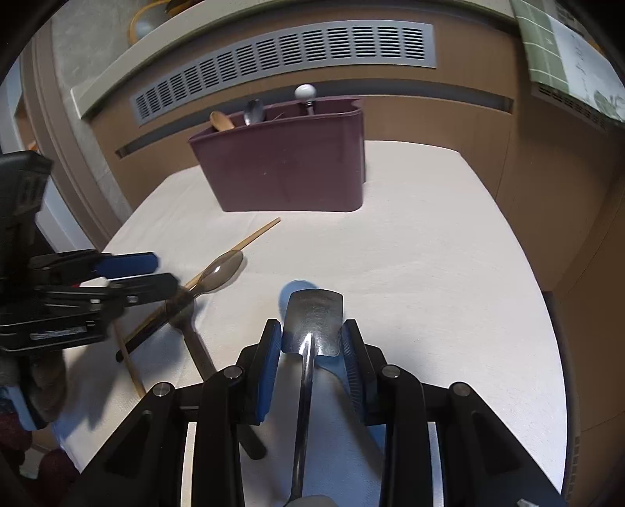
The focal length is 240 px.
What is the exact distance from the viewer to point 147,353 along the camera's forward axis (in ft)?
0.546

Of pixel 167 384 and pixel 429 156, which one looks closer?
pixel 167 384

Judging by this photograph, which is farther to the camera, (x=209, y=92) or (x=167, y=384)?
(x=209, y=92)

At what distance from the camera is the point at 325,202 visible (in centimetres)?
24.2

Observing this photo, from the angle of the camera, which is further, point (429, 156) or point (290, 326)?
point (429, 156)

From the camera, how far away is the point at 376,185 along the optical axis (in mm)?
272

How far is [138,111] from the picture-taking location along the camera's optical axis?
34.6 centimetres

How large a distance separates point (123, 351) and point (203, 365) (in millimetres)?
106

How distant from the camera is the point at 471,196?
0.772 feet

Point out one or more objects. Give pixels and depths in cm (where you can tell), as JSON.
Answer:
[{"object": "blue spoon", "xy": [288, 294]}, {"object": "metal spatula-shaped utensil", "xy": [313, 324], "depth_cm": 12.8}]

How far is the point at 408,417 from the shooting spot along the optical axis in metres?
0.055

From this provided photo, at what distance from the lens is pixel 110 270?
0.481 ft

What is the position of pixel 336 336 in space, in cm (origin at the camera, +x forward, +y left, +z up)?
(12.3, -1.4, -3.8)

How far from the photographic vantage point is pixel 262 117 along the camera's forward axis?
0.798 feet

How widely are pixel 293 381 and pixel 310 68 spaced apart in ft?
1.329

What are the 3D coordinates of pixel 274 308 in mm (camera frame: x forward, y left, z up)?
(181, 28, -33)

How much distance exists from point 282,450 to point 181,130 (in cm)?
54.7

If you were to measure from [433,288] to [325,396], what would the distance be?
0.365 feet
